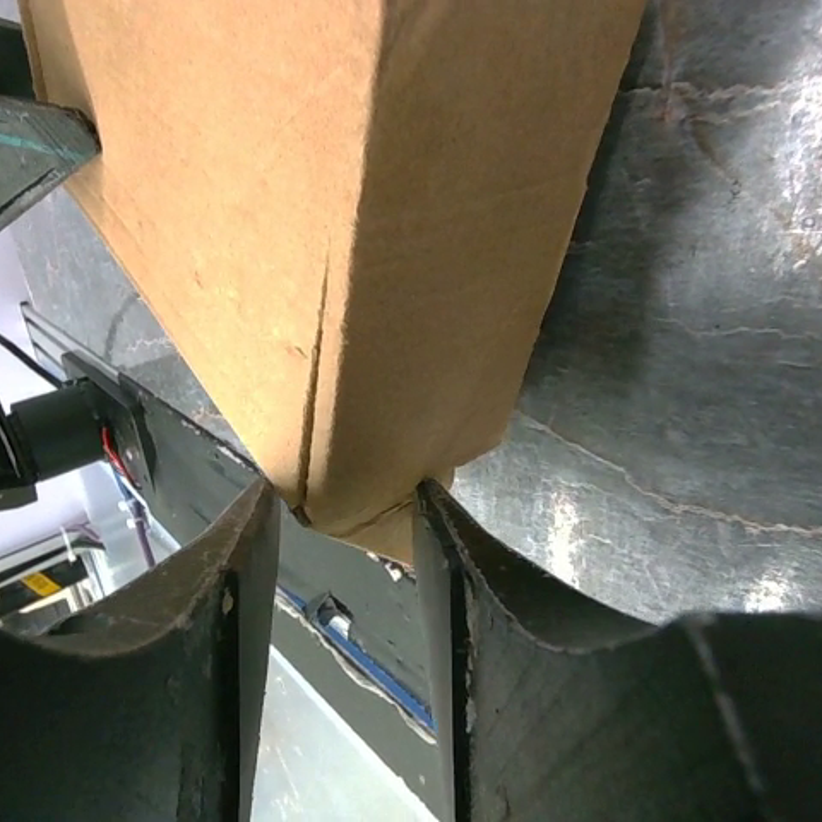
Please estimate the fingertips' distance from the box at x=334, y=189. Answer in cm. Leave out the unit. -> 7.2
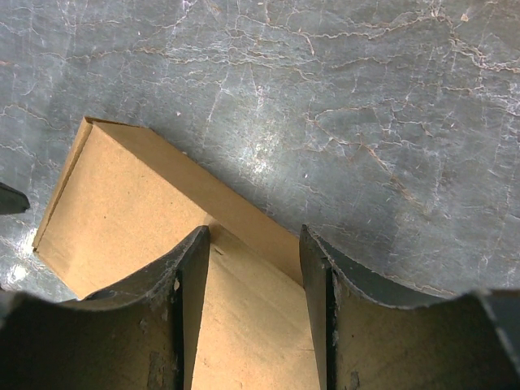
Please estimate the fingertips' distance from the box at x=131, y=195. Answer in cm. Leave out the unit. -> 6.8
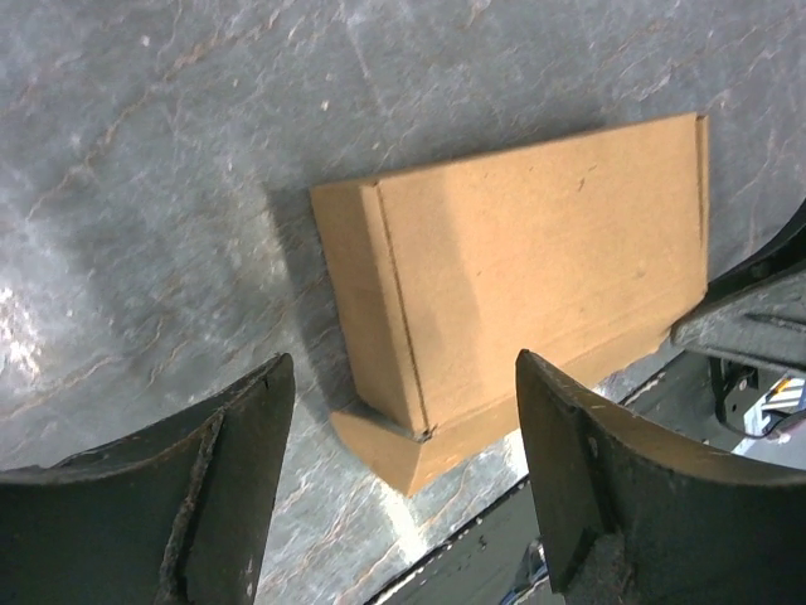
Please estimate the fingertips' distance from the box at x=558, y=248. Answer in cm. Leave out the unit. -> 8.8
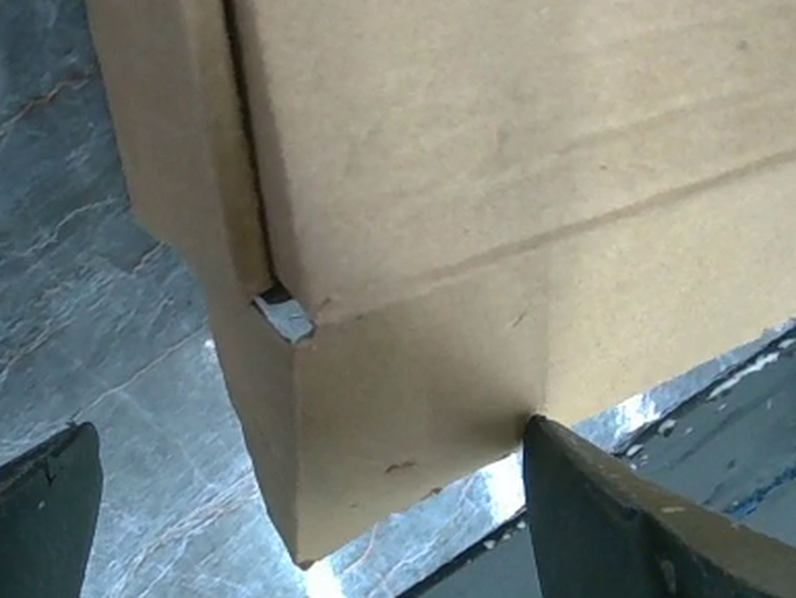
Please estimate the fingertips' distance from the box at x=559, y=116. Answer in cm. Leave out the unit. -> 7.2
